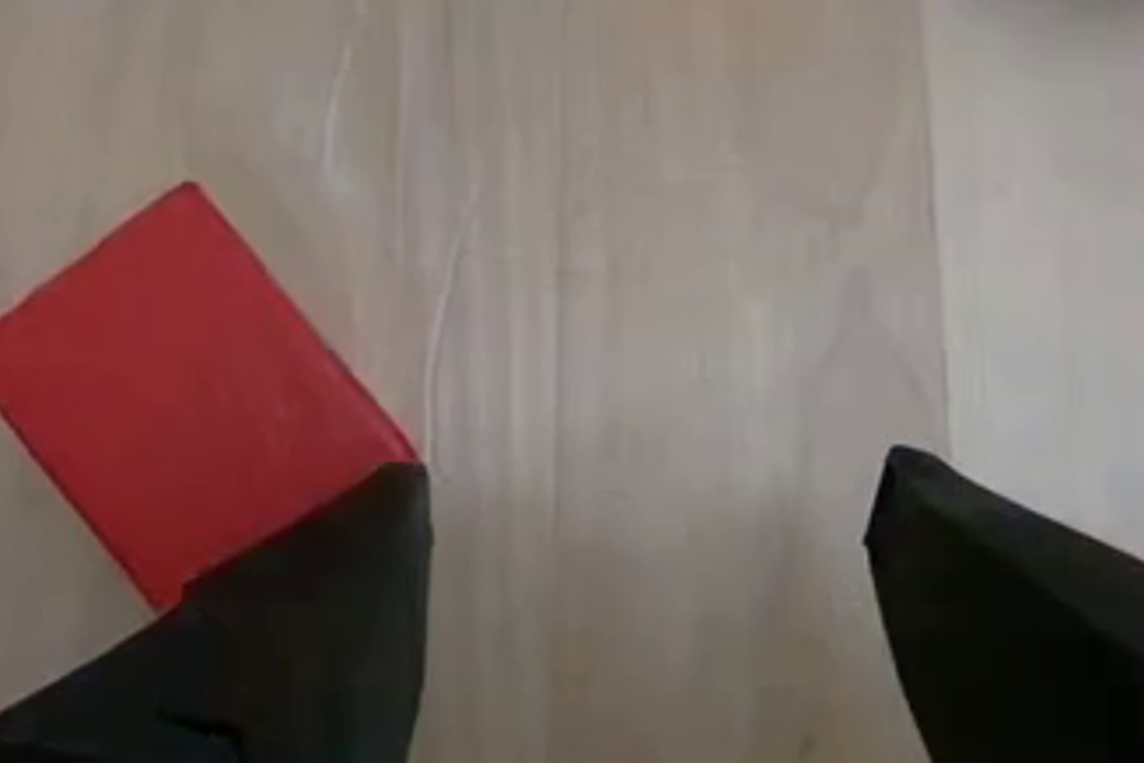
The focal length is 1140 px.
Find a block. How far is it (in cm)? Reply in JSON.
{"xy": [180, 390], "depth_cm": 11.4}
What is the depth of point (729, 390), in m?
0.137
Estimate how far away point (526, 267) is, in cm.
14.0
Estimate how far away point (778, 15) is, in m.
0.150
